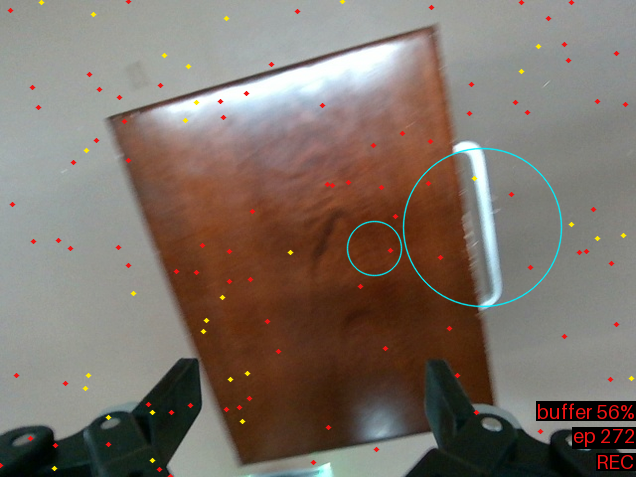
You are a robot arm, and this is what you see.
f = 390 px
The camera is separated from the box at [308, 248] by 0.319 meters.
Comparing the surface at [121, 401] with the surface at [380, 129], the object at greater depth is the surface at [121, 401].
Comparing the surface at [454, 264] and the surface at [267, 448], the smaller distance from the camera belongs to the surface at [454, 264].
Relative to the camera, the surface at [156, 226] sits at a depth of 0.317 meters.
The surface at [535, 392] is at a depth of 0.581 meters.
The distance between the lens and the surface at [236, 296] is 0.333 meters.
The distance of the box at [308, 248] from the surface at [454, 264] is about 0.122 meters.
